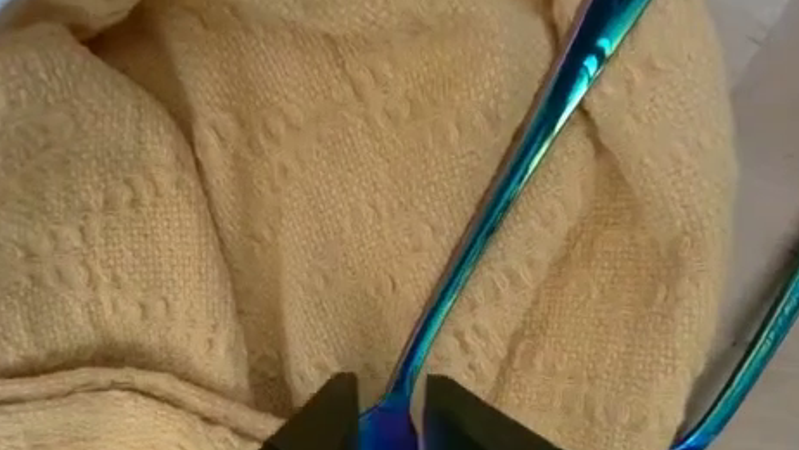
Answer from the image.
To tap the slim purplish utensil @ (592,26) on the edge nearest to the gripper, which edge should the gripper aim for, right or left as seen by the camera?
left

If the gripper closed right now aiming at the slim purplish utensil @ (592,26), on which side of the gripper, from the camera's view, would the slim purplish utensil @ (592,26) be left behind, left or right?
right

